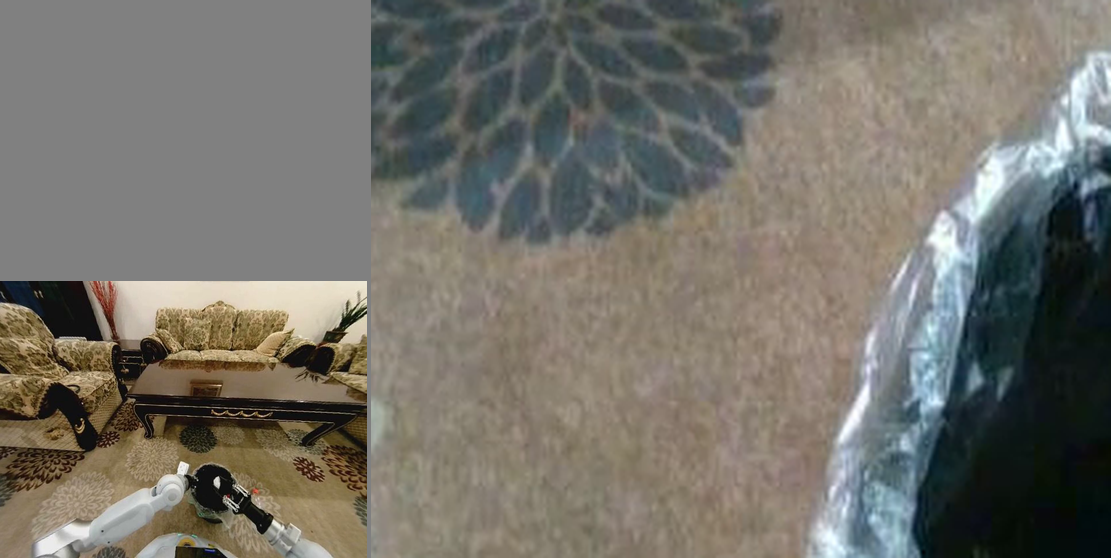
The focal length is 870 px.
<question>Order the spot at pixel (892, 529) and the spot at pixel (532, 211) by distance to the camera: which is closest?</question>
<answer>spot at pixel (892, 529)</answer>
<question>camera distance: the spot at pixel (382, 381) less than the liner bag @ (918, 330)? Answer yes or no.</question>
<answer>No.</answer>
<question>Tell me which of the spot at pixel (464, 410) and the spot at pixel (831, 23) is more distant from the lens.</question>
<answer>spot at pixel (831, 23)</answer>
